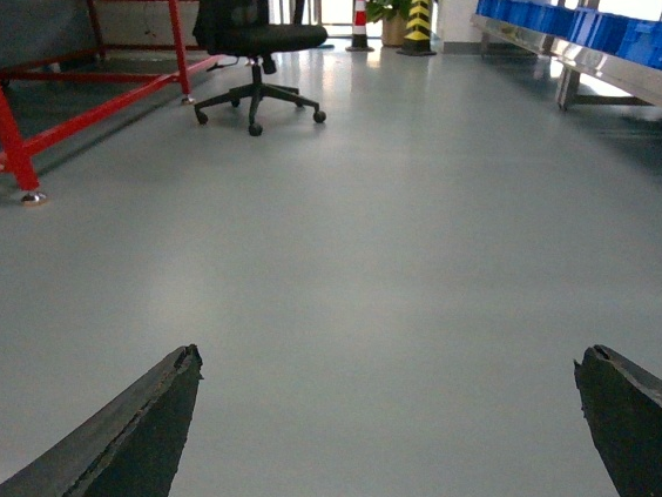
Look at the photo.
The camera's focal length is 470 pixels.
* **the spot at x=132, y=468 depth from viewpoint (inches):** 2.9
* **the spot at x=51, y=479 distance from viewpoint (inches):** 2.5
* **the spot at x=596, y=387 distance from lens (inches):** 3.6
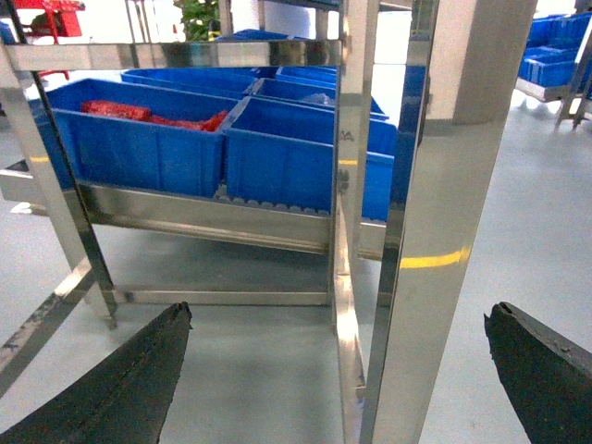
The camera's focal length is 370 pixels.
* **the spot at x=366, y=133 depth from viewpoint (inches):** 26.8
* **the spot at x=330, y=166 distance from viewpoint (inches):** 34.4
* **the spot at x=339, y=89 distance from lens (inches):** 25.2
